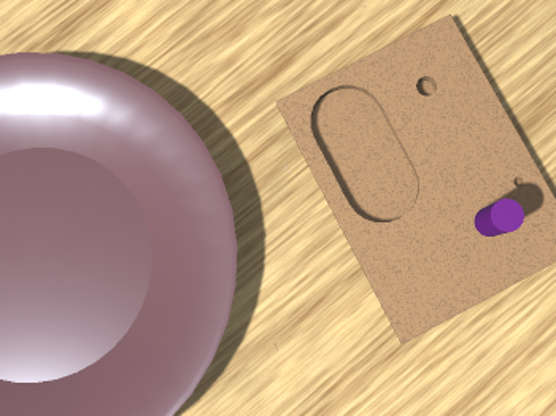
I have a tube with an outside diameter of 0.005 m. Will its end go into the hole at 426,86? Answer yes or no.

yes

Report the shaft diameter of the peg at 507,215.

0.012 m

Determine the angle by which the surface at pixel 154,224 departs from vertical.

66 degrees

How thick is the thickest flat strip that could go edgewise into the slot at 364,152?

0.032 m

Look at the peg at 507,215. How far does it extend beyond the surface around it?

0.028 m

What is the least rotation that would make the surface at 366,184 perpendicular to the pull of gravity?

0 degrees

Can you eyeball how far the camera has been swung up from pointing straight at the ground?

8 degrees

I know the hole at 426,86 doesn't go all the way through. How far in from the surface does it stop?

0.006 m

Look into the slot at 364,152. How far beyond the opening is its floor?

0.005 m

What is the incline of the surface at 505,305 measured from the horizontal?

0 degrees

